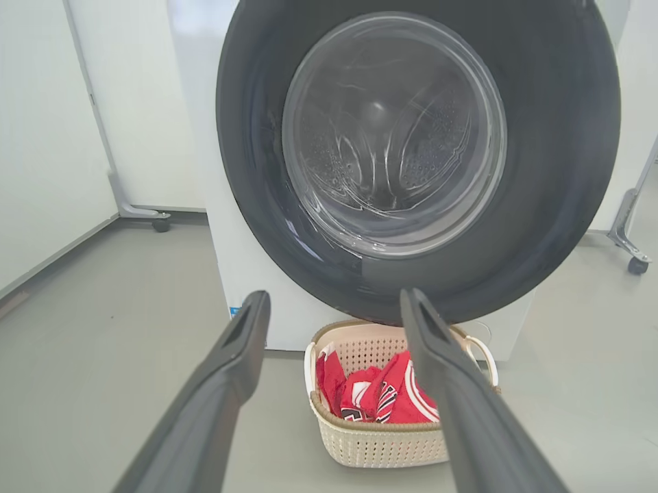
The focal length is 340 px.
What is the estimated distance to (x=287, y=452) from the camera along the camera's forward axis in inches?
20.52

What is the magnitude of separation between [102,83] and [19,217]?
48.5 centimetres

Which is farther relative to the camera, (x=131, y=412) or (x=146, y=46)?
(x=146, y=46)

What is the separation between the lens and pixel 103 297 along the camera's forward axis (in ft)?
2.738

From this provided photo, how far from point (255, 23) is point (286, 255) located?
1.111ft

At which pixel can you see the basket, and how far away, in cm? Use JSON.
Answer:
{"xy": [370, 438], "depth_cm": 46.2}

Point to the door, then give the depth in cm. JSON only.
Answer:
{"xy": [419, 157], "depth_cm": 55.7}

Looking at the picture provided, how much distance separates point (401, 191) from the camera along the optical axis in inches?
22.87

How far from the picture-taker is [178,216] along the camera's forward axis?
50.10 inches

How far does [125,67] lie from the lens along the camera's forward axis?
1.026 meters

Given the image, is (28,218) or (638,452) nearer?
(638,452)

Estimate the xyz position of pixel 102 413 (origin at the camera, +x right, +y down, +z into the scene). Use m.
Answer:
(-0.390, 0.289, 0.559)

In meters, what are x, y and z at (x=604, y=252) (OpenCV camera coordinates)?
(0.950, 0.019, 1.126)

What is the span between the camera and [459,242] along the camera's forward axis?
1.703 ft

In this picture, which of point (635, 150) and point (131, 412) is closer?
point (131, 412)

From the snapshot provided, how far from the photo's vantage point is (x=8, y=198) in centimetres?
83.5

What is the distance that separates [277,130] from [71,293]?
2.352ft

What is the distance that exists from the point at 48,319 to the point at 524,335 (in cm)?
110.3

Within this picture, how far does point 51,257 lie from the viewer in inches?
38.11
